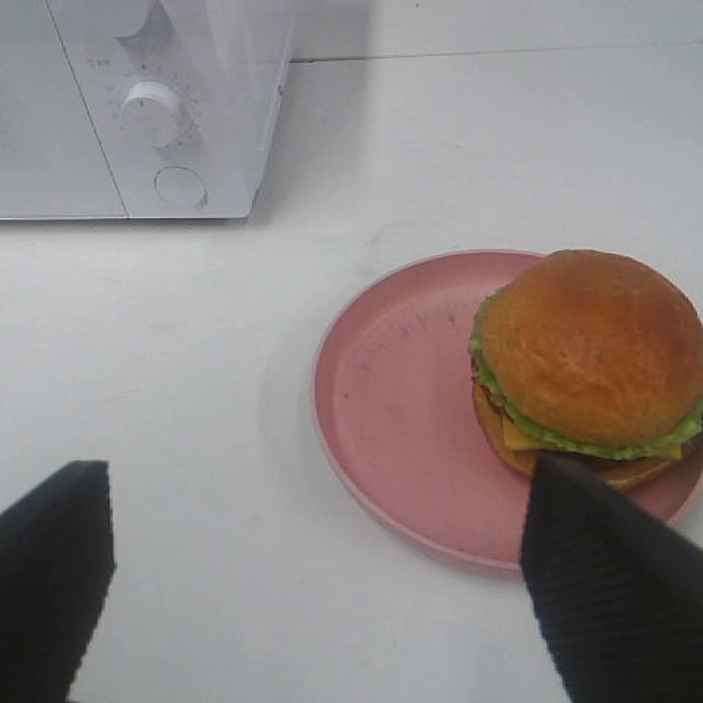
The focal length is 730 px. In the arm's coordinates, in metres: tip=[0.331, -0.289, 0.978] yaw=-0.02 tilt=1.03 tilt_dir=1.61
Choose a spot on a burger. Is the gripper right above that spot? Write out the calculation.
Burger: pixel (592, 359)
Where the gripper would land: below the picture
Offset right in the picture ≈ 0.109 m
Offset up in the picture ≈ 0.133 m
Picture right, in the arm's axes = (cos(yaw), sin(yaw)) = (cos(-0.02), sin(-0.02)) = (1.000, -0.020)
Picture up, in the arm's axes = (-sin(yaw), cos(yaw)) = (0.020, 1.000)
Move = offset right · picture right + offset up · picture up = 0.109 · (1.000, -0.020) + 0.133 · (0.020, 1.000) = (0.112, 0.131) m
Goal = tip + move = (0.331, -0.289) + (0.112, 0.131) = (0.443, -0.158) m
Distance to move = √(0.112² + 0.131²) = 0.172 m
Lined up (within 0.02 m)? 0.172 ≥ 0.02, so no
